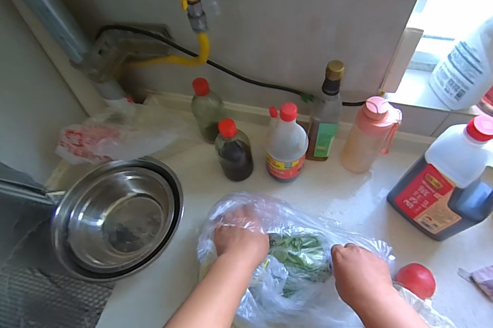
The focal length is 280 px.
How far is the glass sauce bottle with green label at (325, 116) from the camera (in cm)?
56.6
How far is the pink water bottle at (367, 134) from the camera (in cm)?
57.3
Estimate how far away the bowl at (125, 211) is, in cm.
57.9
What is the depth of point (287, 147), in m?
0.51
